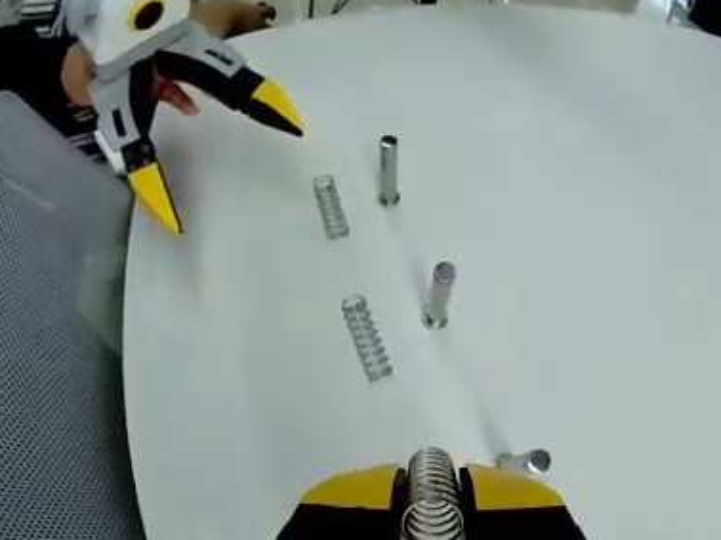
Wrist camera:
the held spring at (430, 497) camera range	4 inches.
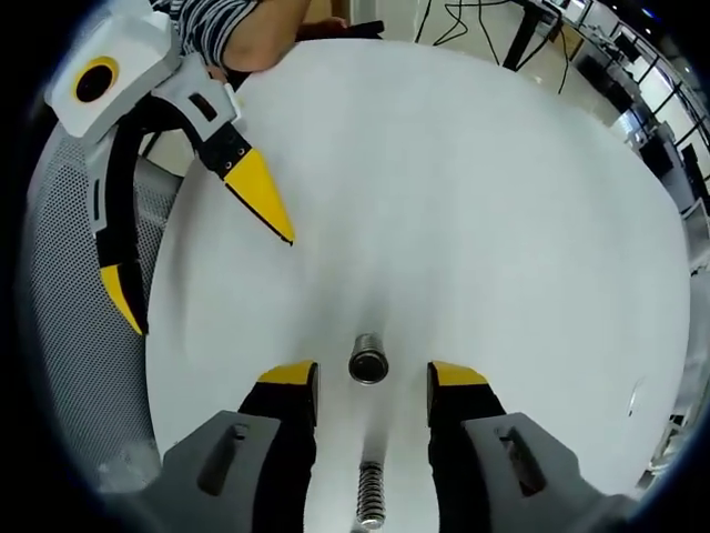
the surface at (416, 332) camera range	5 inches.
